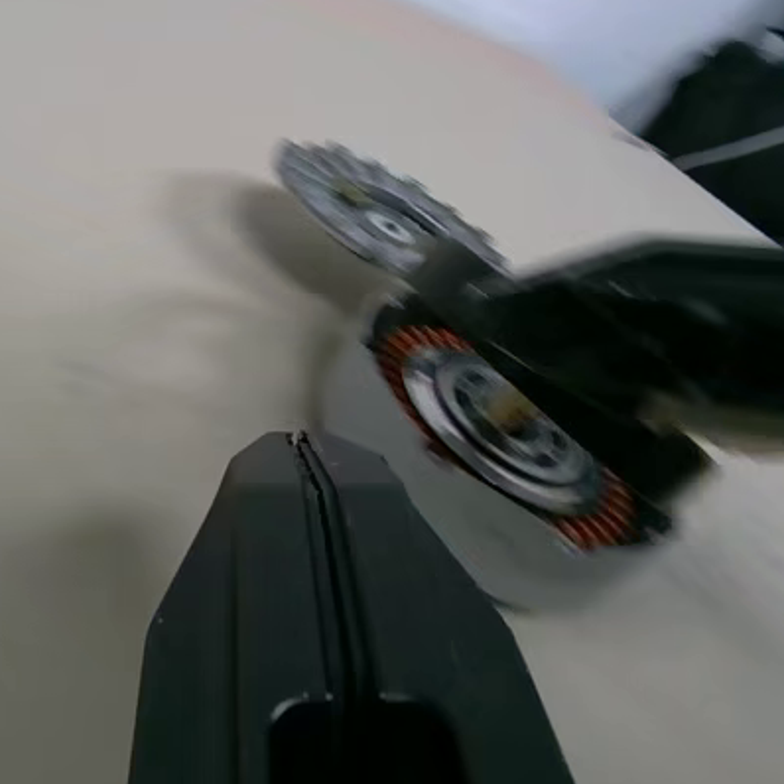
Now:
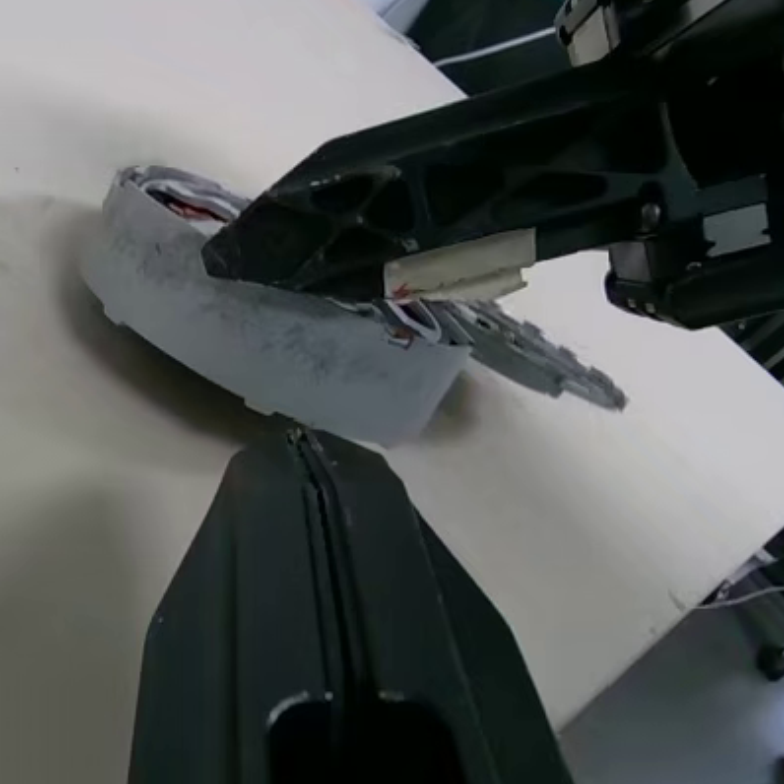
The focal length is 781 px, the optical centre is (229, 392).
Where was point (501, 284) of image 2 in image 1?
moved
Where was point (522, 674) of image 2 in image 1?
on the gripper
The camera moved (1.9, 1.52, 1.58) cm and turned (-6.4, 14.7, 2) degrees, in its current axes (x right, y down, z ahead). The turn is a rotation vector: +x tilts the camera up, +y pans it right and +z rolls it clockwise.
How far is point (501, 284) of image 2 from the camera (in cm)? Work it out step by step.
In image 1: it moved, so can't triangulate
Estimated depth ~ 13.4 cm
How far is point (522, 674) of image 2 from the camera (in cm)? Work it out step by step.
In image 1: it moves with the camera, so can't triangulate
Estimated depth ~ 6.3 cm
